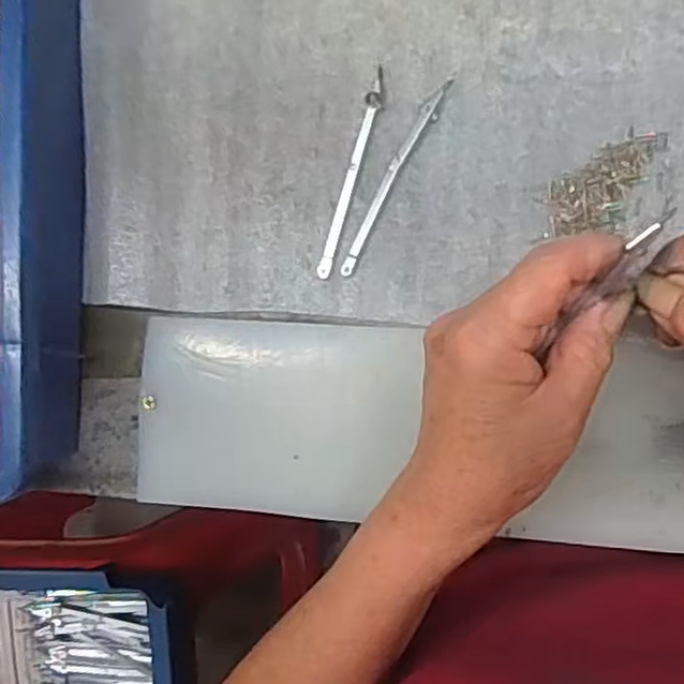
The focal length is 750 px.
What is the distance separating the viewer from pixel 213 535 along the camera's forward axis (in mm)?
608

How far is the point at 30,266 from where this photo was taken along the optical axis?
12.85 inches

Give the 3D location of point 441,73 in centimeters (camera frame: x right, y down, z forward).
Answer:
(4.5, -11.6, 36.8)

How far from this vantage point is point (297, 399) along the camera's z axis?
36.2cm

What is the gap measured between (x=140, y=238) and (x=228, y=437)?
4.09 inches

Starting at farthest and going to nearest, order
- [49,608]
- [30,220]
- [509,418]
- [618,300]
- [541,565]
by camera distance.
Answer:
[49,608] > [541,565] > [30,220] > [618,300] > [509,418]

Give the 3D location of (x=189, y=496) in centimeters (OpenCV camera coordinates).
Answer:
(-7.5, 7.8, 36.2)

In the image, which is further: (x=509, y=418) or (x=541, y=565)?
(x=541, y=565)

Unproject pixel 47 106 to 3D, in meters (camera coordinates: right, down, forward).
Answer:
(-0.125, -0.096, 0.348)

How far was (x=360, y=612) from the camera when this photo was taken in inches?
10.99

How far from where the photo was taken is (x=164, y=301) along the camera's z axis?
0.378m

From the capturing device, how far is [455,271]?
0.360 metres

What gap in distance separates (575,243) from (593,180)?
99 millimetres

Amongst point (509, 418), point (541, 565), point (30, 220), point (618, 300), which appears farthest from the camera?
point (541, 565)

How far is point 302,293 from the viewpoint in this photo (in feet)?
1.226

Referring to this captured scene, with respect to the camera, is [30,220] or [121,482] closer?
[30,220]

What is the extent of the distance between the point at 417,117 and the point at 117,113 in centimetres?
14.1

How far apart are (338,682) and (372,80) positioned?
0.268m

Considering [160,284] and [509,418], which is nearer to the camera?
[509,418]

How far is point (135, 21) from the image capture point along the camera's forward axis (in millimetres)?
392

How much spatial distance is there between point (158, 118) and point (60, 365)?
0.126 meters

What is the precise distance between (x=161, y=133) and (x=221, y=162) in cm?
3.1

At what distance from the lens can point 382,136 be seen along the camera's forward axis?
1.214ft
